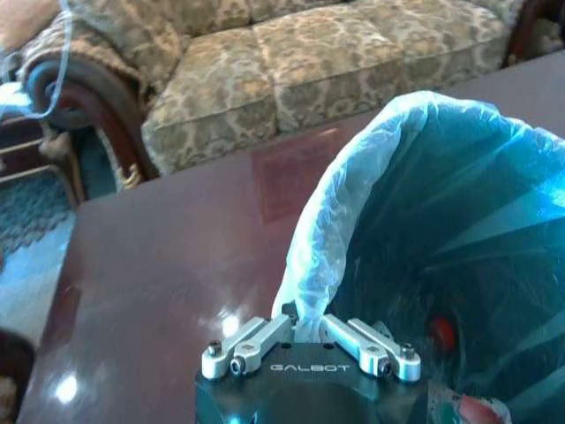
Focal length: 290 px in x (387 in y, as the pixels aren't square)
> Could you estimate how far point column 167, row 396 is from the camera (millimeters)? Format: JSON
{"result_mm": 455}
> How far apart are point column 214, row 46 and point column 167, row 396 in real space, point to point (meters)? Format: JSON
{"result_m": 1.215}
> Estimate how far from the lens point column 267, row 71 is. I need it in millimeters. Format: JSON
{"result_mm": 1198}
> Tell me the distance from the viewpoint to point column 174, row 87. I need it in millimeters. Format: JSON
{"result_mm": 1162}
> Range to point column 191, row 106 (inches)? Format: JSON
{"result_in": 43.6}
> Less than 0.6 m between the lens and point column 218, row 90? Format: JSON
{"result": false}
